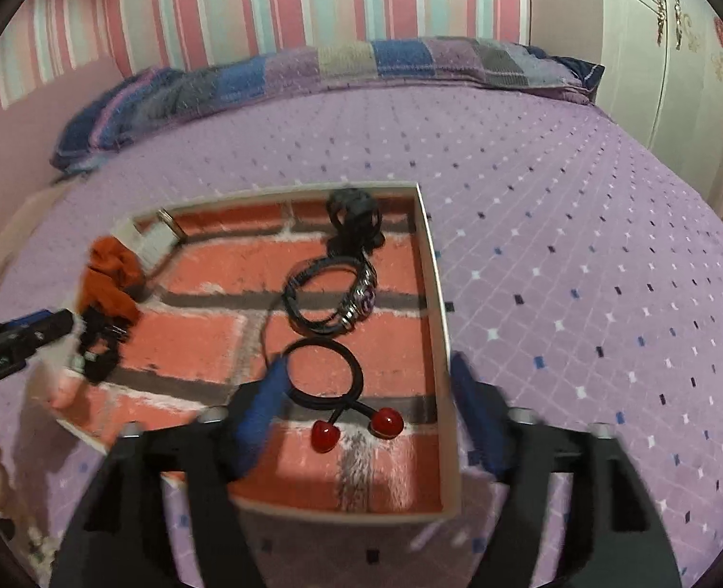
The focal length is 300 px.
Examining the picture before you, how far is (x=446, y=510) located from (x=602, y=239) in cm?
28.4

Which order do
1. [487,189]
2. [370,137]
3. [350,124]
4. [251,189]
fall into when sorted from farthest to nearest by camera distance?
[350,124] → [370,137] → [251,189] → [487,189]

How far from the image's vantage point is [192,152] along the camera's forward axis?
0.471m

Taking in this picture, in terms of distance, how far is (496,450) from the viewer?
6.6 cm

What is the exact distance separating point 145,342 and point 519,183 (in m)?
0.407

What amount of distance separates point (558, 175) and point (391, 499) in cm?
39.6

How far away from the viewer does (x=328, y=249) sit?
23.5 centimetres

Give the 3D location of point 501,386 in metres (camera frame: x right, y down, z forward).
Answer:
(0.082, 0.055, 0.154)

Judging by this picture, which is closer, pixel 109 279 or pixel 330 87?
pixel 109 279

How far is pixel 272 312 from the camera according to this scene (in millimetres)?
202

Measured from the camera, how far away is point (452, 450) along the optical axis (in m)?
0.111

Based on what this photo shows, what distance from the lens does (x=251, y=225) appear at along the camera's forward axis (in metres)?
0.269

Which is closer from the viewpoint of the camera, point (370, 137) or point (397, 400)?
point (397, 400)

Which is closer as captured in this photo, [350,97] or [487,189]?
[487,189]

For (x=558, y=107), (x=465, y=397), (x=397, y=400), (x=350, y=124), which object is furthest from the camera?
(x=558, y=107)

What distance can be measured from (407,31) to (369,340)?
1.487 metres

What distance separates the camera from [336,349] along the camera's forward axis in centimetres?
17.9

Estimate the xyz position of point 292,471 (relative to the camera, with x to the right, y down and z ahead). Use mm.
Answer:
(-36, 94, 133)

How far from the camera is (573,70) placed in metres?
0.621

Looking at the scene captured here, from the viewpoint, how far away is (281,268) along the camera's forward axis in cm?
22.9

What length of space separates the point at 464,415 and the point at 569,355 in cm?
12.2

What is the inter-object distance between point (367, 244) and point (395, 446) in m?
0.147

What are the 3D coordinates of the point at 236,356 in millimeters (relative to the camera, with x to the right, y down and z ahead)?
(-82, 42, 180)
